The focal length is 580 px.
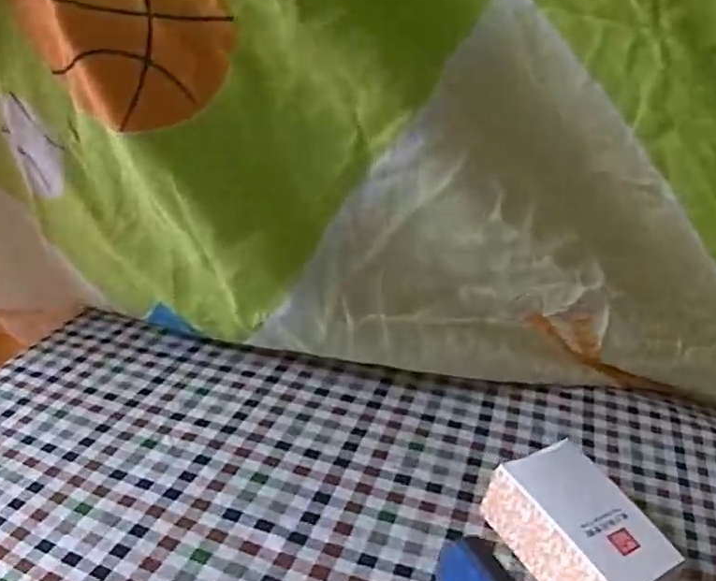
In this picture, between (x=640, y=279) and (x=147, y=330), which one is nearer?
(x=640, y=279)

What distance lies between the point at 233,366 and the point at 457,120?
172mm

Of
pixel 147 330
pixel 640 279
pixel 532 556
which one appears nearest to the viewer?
pixel 532 556

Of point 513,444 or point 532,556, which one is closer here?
point 532,556

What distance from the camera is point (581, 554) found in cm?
17.0

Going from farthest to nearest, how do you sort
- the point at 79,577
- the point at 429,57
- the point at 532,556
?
the point at 429,57 > the point at 532,556 > the point at 79,577

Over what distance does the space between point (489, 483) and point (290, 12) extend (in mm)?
220

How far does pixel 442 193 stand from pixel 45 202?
0.728ft

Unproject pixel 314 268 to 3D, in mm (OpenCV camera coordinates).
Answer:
(-21, -10, 279)

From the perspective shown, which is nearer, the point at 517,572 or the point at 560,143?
the point at 517,572

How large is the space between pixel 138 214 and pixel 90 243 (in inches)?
1.83

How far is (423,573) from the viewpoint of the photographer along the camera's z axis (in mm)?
187

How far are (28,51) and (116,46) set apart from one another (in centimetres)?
5.9

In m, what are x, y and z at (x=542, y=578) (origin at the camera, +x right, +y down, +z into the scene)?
(0.074, 0.099, 0.184)

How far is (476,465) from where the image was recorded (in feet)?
0.805

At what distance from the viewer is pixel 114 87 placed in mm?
244

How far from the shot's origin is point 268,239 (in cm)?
27.3

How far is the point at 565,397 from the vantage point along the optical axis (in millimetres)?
300

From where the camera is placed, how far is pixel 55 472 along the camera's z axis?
0.696ft

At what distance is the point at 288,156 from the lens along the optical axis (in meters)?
0.266

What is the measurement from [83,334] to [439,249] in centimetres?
21.8

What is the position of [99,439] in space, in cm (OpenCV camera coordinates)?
(-11.7, 6.7, 23.6)

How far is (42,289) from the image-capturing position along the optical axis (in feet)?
1.129
